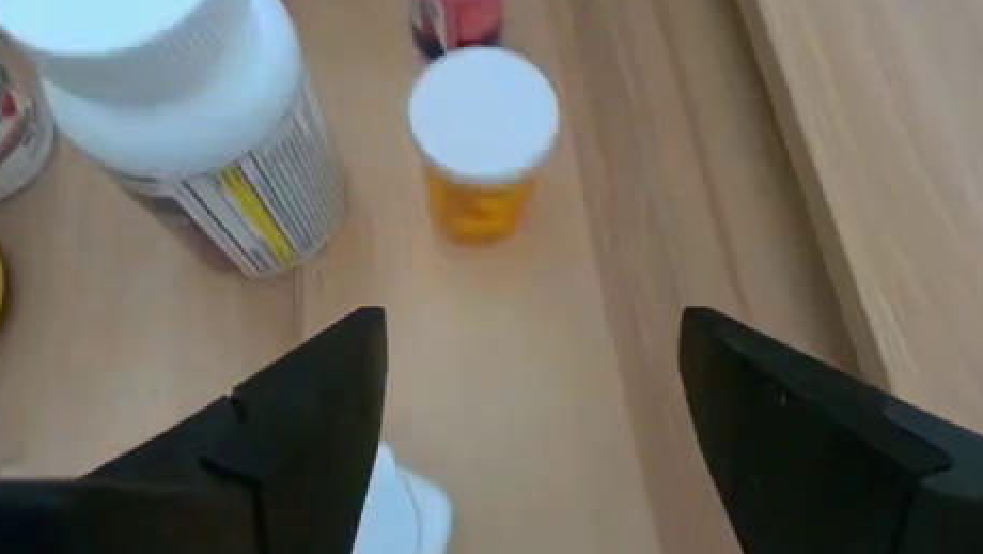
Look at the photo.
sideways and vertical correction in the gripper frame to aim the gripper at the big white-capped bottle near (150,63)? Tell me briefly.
It's 0.080m left and 0.034m up in the gripper's frame.
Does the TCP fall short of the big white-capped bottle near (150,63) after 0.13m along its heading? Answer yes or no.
no
